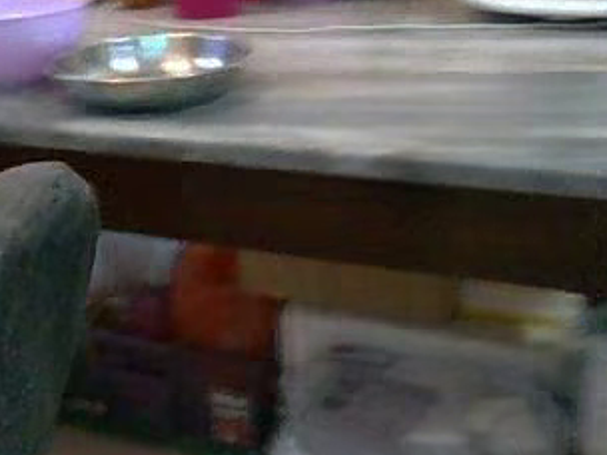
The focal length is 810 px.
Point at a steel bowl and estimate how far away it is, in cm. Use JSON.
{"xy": [154, 62], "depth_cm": 70.2}
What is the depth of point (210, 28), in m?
0.871
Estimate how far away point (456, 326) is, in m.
1.058
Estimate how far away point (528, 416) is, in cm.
94.2
